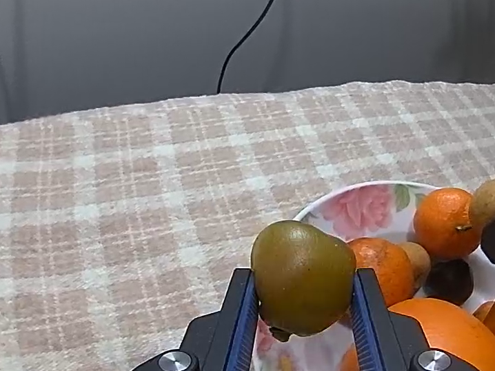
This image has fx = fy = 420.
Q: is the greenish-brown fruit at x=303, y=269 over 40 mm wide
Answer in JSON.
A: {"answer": false}
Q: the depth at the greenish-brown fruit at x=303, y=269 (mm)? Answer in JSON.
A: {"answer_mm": 107}
